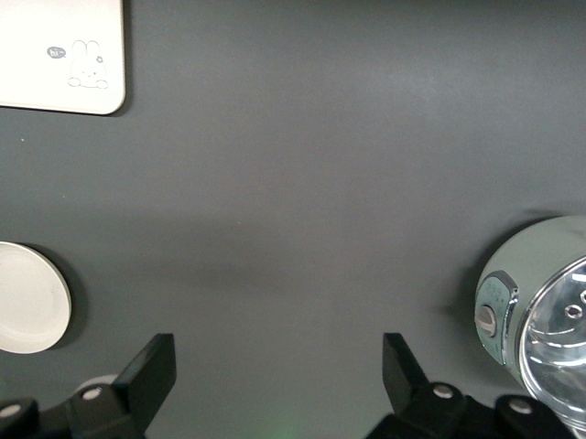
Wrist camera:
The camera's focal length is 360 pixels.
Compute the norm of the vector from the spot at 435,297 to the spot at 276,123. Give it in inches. 13.9 in.
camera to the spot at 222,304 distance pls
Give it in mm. 574 mm.
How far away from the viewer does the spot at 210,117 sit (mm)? 504 mm.
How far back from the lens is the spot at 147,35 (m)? 0.484 m.
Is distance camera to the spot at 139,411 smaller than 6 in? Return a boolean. True
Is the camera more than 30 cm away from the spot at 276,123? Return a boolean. True
